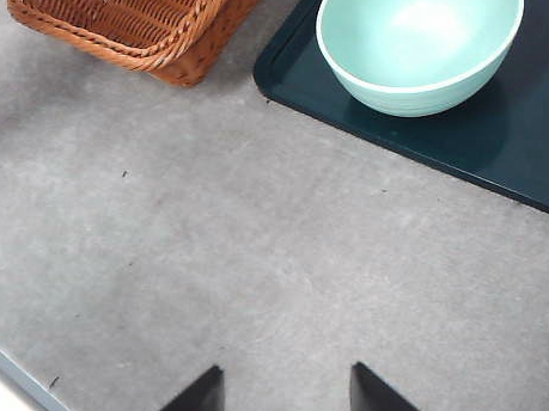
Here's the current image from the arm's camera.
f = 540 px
In the gripper's forward direction, the gap from the tips to the bowl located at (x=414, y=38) measures 302 millimeters.
In the gripper's forward direction, the gap from the tips to the basket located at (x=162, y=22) measures 390 millimeters.
The vertical component of the bowl's offset from the gripper axis, in the wrist image, is 75 millimeters up.
The horizontal and vertical correction to target the basket is 103 millimeters to the left and 89 millimeters up.
